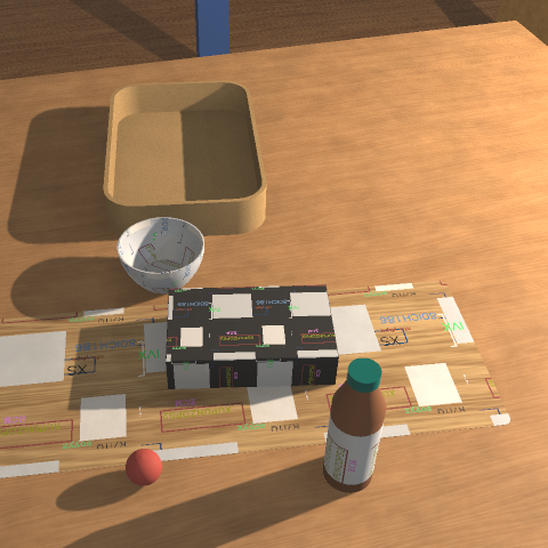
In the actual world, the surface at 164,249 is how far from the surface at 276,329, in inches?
9in

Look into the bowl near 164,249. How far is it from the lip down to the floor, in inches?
2in

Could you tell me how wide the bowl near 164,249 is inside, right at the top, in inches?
4in

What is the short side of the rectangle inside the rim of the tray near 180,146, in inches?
8in

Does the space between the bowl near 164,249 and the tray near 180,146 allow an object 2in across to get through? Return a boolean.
false

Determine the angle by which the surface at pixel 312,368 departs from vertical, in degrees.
0 deg

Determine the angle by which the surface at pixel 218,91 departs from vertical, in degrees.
0 deg

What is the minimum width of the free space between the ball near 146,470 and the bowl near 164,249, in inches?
9in

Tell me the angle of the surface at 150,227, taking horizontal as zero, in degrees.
79 deg

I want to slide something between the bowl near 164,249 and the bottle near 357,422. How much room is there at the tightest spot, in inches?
11in

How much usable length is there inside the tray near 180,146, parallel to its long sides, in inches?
13in

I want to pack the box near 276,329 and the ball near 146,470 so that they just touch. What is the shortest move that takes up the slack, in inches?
4in

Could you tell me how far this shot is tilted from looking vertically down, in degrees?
48 deg

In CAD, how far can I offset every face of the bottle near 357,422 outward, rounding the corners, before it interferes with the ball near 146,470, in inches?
6in

